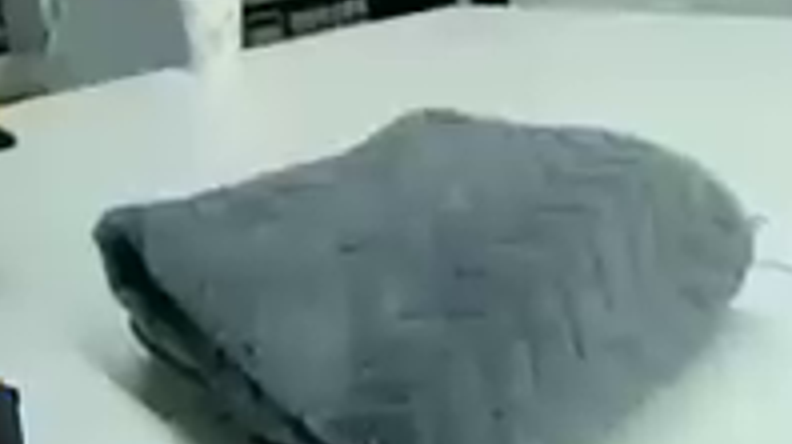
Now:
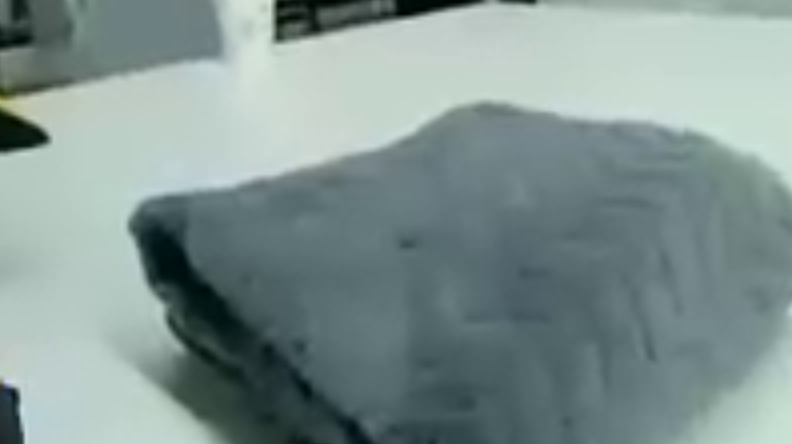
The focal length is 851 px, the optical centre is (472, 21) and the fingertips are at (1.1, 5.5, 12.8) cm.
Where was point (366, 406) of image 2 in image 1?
[309, 403]
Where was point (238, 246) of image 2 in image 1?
[194, 253]
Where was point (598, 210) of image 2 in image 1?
[535, 215]
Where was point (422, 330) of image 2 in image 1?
[361, 330]
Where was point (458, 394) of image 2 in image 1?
[392, 389]
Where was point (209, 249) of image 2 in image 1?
[167, 257]
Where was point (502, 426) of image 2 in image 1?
[432, 417]
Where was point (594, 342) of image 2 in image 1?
[524, 338]
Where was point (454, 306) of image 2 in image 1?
[394, 307]
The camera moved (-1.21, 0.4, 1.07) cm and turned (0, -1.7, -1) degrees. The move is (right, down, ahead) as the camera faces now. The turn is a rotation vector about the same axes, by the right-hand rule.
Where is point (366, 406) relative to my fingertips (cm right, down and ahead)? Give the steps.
Match in image 1: (309, 403)
Lens distortion: too large to triangulate
Depth ≈ 18.9 cm
Right of the camera ≈ -2.6 cm
Down from the camera ≈ 9.3 cm
From the fingertips = (right, down, depth) - fingertips = (-2.6, 9.3, 18.9) - (1.1, 5.5, 12.8) = (-3.7, 3.8, 6.1) cm
Between the fingers? no
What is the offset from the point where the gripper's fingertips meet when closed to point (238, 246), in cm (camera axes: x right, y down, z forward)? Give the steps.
Match in image 1: (194, 253)
Lens distortion: too large to triangulate
Depth ≈ 25.3 cm
Right of the camera ≈ -7.3 cm
Down from the camera ≈ 7.1 cm
From the fingertips = (right, down, depth) - fingertips = (-7.3, 7.1, 25.3) - (1.1, 5.5, 12.8) = (-8.4, 1.6, 12.5) cm
Between the fingers? no
